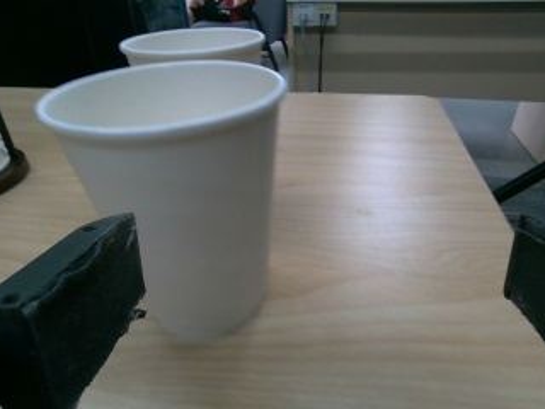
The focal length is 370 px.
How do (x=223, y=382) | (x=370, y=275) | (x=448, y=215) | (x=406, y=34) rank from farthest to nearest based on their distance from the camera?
(x=406, y=34) → (x=448, y=215) → (x=370, y=275) → (x=223, y=382)

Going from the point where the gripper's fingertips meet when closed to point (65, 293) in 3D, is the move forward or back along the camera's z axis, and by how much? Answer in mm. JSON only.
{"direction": "back", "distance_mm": 48}

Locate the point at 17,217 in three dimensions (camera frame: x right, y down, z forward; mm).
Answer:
(-184, 9, 275)

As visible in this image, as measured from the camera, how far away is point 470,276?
201 millimetres

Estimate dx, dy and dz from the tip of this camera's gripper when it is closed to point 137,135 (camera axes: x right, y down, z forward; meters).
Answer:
(-0.053, -0.028, -0.004)

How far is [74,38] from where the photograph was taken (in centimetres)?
137.6

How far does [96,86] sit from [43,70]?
5.099 feet

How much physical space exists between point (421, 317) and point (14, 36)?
5.417 feet

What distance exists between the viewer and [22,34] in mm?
1352

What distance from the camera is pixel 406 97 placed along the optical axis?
475 mm

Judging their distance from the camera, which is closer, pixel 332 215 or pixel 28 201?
pixel 332 215

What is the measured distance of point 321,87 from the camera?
63.14 inches

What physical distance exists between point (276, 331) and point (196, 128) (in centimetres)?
11.1

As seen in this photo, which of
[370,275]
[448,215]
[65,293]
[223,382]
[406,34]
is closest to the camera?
[65,293]

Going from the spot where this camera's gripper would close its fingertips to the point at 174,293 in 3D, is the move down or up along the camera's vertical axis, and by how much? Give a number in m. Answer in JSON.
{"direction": "down", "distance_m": 0.029}

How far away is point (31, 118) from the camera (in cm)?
46.2

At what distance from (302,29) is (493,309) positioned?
1.517 metres

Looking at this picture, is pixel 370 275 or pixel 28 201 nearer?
pixel 370 275

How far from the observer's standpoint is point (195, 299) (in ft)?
0.521

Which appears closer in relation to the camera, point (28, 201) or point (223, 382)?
point (223, 382)

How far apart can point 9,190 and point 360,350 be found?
30.1cm

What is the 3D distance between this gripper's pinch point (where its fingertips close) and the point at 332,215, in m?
0.149

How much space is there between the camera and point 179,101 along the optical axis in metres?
0.182

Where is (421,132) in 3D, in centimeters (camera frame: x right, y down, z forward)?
(15.6, -7.6, 37.8)

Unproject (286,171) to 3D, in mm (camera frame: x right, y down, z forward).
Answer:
(13, -28, 317)

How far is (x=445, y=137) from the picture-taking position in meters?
0.364

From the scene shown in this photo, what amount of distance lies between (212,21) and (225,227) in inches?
140.59
